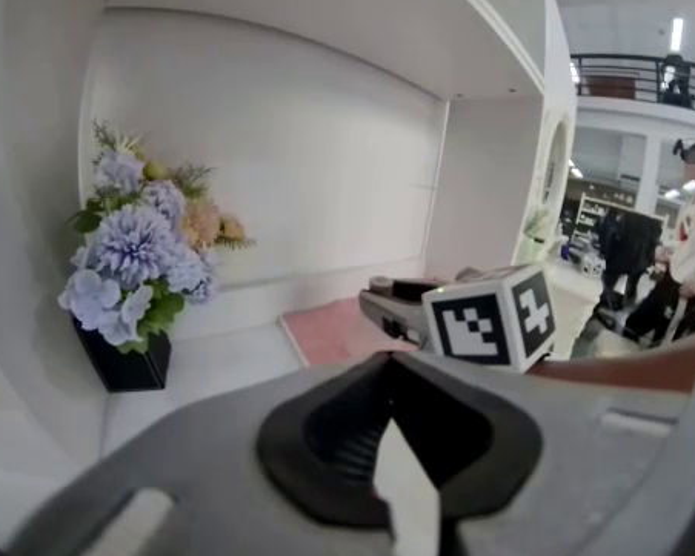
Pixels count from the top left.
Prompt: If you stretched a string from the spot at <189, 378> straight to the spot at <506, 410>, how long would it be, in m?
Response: 0.409 meters

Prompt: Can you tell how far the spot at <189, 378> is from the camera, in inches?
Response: 12.7 inches

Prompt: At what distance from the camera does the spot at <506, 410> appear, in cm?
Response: 5.5 centimeters

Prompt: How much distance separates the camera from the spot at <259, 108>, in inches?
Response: 11.8 inches

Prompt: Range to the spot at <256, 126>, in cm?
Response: 31.2 centimeters

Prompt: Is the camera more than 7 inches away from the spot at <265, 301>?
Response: yes

